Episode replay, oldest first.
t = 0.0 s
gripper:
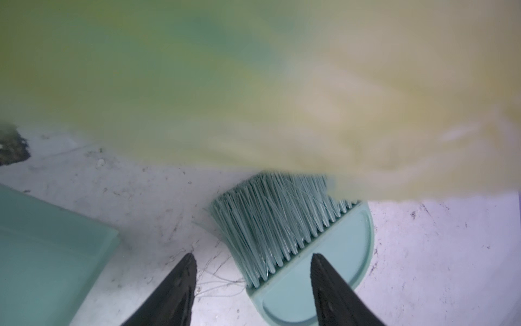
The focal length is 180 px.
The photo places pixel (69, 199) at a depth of 9.9 centimeters.
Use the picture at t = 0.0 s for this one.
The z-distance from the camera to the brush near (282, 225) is 13.9 centimeters.
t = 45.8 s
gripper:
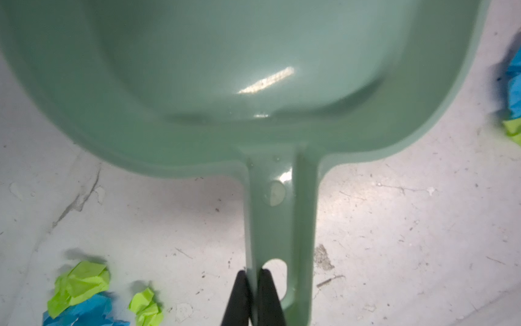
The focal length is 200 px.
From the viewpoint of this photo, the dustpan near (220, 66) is 9.4 centimeters away.
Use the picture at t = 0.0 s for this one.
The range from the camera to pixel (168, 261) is 11.2 centimeters.
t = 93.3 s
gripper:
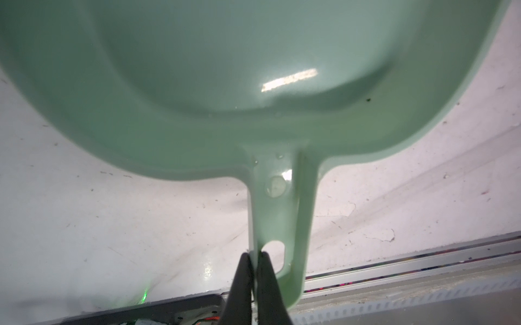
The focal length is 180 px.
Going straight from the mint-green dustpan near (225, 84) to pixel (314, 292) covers 23.9 centimeters.
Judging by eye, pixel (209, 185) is 11.9 centimeters from the camera.
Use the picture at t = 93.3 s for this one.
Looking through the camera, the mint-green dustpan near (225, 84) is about 8.4 centimeters away.
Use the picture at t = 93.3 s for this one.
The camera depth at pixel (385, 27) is 7.7 centimeters.
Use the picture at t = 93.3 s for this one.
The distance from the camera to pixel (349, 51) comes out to 8.0 centimeters.
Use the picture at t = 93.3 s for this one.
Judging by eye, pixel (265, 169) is 8.2 centimeters from the camera.
